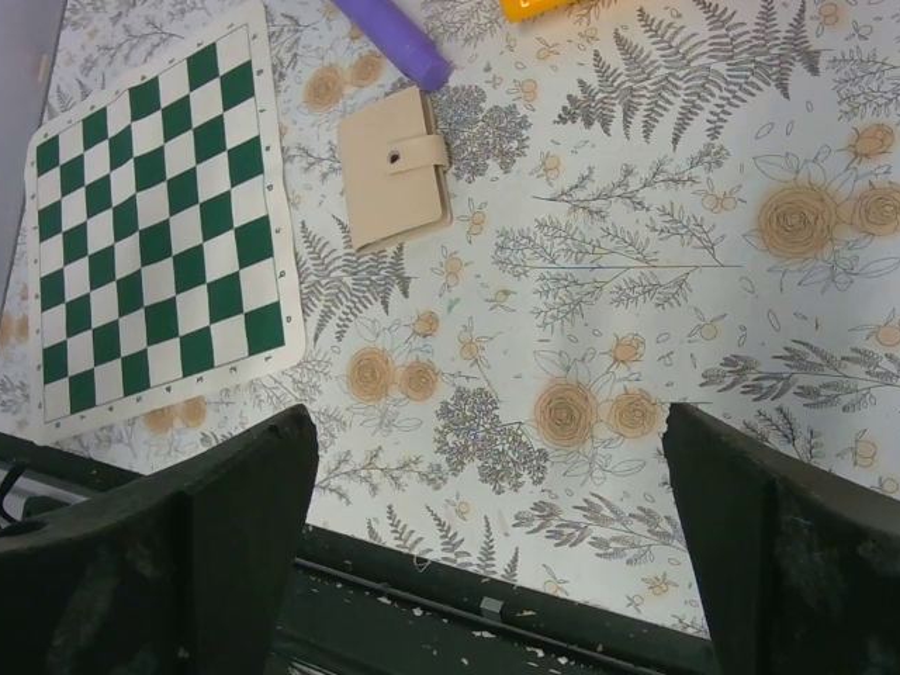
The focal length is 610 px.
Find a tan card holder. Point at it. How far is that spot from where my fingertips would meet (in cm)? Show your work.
Where the fingertips would meet: pixel (490, 419), depth: about 14.9 cm
Tan card holder: pixel (394, 161), depth: about 42.8 cm
Ahead = object depth - fingertip depth = 42.8 - 14.9 = 27.9 cm
Right of the fingertips: about -6.9 cm
Down from the fingertips: about -14.8 cm
Straight-line distance = sqrt(ahead^2 + right^2 + down^2) = sqrt(27.9^2 + (-6.9)^2 + (-14.8)^2) = 32.3 cm
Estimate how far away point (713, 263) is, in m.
0.35
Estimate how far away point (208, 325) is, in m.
0.50
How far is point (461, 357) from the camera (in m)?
0.41
